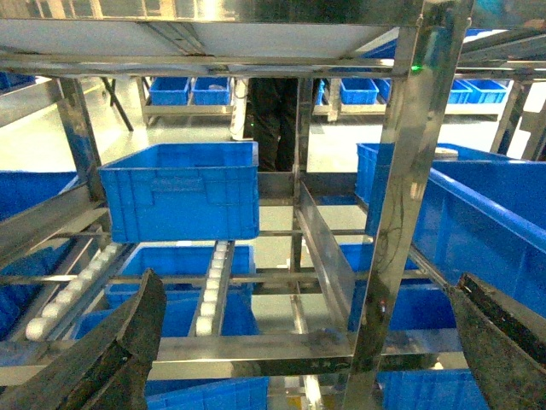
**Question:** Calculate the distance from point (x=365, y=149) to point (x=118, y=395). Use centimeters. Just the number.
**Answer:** 102.3

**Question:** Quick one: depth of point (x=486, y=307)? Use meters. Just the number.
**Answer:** 0.085

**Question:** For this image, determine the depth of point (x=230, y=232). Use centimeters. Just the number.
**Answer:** 74.0

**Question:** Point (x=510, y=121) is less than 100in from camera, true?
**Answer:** yes

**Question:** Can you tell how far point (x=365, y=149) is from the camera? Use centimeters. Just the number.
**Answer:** 103.4

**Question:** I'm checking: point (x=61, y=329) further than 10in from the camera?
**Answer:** yes

